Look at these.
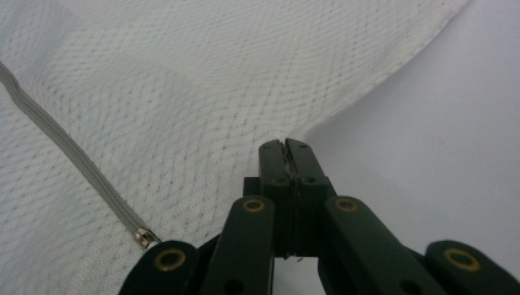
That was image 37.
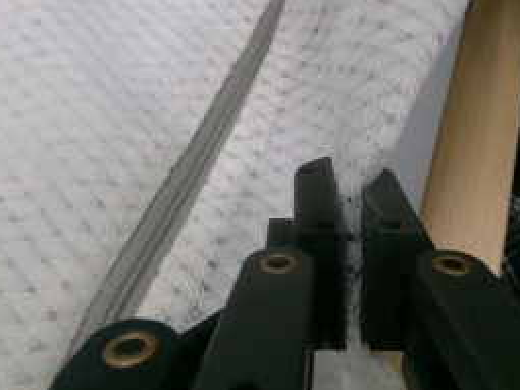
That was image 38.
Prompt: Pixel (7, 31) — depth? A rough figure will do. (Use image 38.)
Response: About 6 in.

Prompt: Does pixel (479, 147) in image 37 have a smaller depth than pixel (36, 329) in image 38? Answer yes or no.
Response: No.

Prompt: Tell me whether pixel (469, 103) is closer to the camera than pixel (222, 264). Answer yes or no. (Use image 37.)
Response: No.

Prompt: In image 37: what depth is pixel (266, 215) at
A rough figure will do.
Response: About 3 in.

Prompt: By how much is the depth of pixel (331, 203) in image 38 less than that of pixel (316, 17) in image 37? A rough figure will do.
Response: 5 in.

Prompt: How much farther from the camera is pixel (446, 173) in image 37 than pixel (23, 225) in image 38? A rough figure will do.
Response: 1 in.

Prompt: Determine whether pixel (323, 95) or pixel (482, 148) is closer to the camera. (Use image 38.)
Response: Pixel (323, 95).

